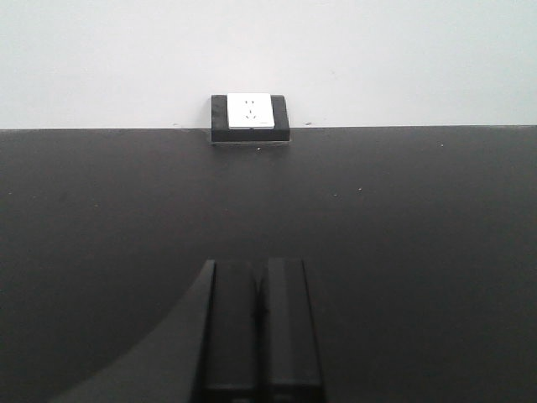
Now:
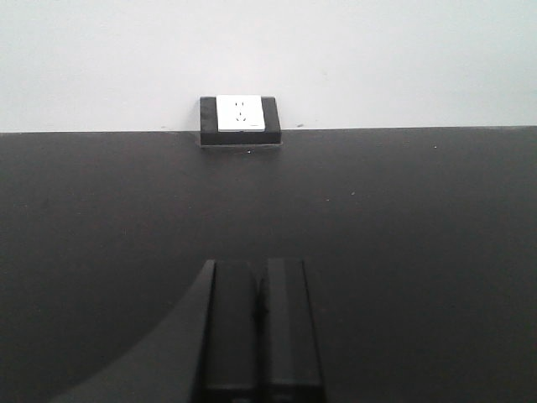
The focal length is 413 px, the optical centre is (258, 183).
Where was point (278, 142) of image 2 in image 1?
[287, 139]
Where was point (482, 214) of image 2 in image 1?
[485, 210]
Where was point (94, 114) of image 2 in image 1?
[108, 112]
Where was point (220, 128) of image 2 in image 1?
[230, 126]
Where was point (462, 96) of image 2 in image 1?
[469, 96]
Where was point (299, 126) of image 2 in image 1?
[308, 124]
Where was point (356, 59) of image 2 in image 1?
[363, 58]
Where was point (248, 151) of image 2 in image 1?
[258, 148]
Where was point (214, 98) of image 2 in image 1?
[225, 96]
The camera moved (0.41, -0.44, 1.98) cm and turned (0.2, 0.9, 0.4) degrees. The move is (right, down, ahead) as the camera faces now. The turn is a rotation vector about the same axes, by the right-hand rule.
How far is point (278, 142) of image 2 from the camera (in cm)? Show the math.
Same point in image 1: (287, 139)
Lens distortion: small
Corrected for the turn = (287, 139) rotated by (-0.2, -0.9, -0.4) degrees = (280, 140)
Disparity in x = 280 - 278 = 2 px, too small to triangulate
Depth ≈ 77.0 cm
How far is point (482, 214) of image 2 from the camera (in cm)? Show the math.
Same point in image 1: (485, 210)
Lens distortion: small
Corrected for the turn = (485, 210) rotated by (-0.2, -0.9, -0.4) degrees = (477, 210)
Disparity in x = 477 - 482 = -5 px, too small to triangulate
Depth ≈ 54.0 cm
